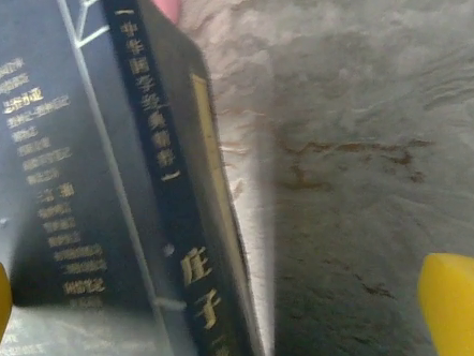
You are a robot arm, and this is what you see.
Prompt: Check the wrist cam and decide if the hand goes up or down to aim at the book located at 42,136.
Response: Up.

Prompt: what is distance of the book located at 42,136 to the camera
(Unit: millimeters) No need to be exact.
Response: About 85 mm.

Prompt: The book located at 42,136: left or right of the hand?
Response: Left.

